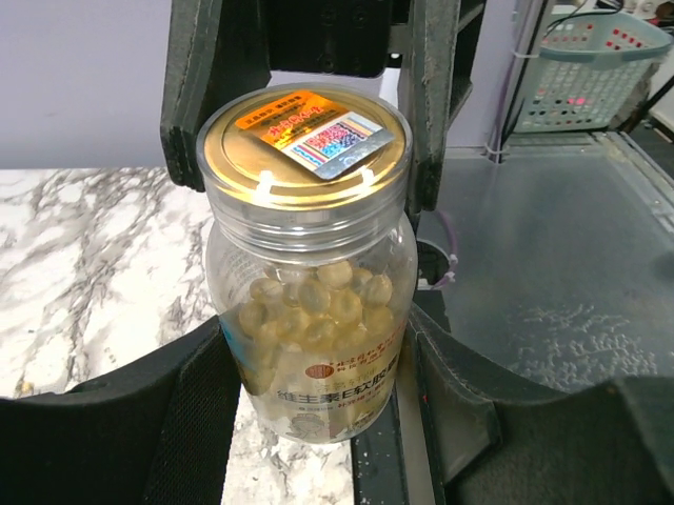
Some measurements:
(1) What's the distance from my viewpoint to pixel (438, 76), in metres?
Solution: It's roughly 0.076 metres from the lens.
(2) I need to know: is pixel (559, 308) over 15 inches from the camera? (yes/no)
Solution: Yes
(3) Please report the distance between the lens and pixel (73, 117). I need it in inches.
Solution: Maybe 27.4 inches.
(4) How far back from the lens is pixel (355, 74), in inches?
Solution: About 5.6 inches.
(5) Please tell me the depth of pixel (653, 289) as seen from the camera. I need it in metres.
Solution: Looks like 0.546 metres.
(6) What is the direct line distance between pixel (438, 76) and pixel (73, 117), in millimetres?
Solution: 809 millimetres or so.
